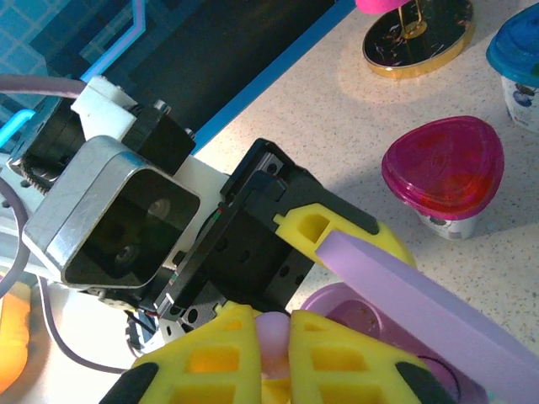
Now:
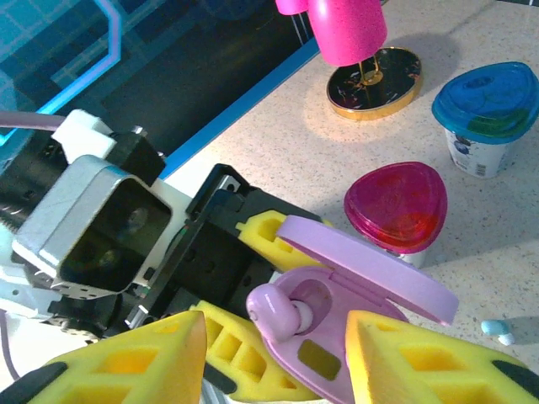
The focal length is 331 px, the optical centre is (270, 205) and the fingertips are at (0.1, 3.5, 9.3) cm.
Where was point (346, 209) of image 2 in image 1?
[384, 172]
